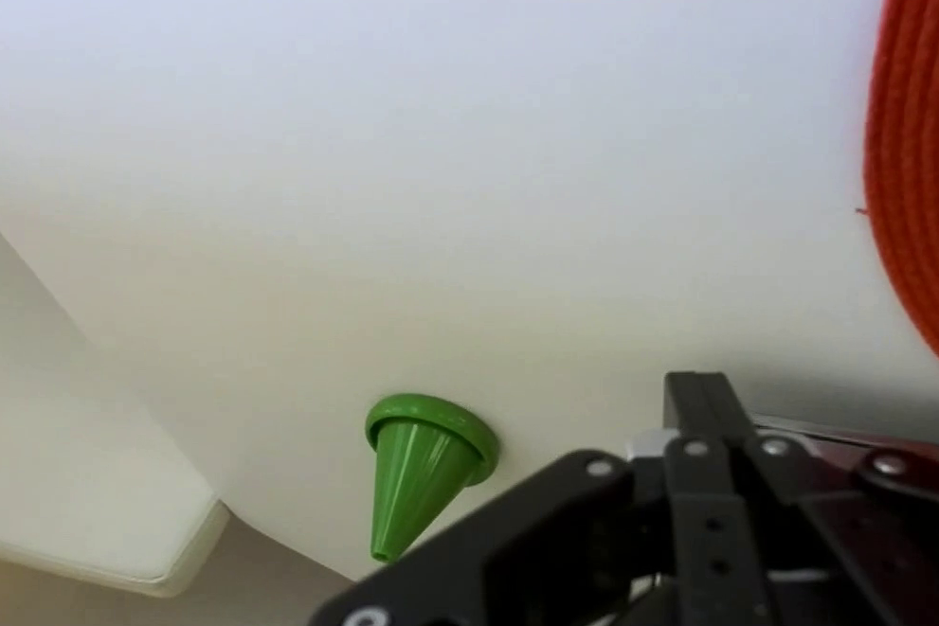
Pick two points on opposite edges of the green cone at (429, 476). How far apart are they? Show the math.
Actual size: about 5.8 cm
Opposite edges: (375, 479), (490, 473)
Apparent size = sqrt((490 - 375)^2 + (479 - 473)^2) = 115 px
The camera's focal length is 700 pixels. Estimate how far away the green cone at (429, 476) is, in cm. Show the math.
Depth = focal length * actual size / apparent size = 700 * 5.8 / 115 = 35.3 cm
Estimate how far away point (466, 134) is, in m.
0.216
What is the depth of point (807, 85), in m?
0.179
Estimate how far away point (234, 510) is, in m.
0.514
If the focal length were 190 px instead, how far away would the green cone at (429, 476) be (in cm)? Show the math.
Depth = focal length * actual size / apparent size = 190 * 5.8 / 115 = 9.6 cm
